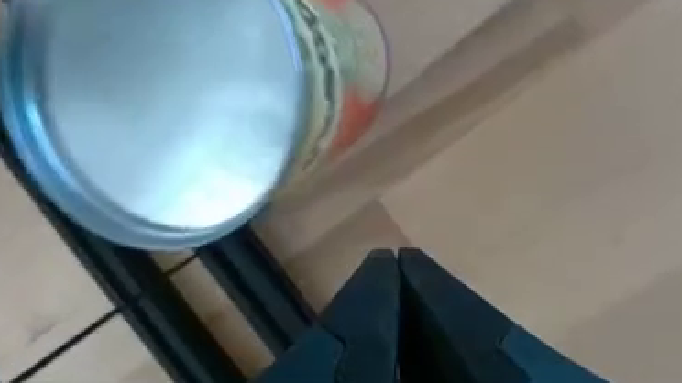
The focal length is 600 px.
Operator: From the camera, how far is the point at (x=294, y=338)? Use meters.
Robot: 0.275 meters
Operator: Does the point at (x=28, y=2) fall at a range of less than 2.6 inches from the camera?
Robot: no
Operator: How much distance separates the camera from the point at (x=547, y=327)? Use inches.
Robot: 10.2 inches
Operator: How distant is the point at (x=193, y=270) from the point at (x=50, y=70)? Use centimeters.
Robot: 18.0 centimeters
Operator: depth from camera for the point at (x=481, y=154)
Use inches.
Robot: 9.8 inches
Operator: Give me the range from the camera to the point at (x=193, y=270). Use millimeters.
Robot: 289 millimeters
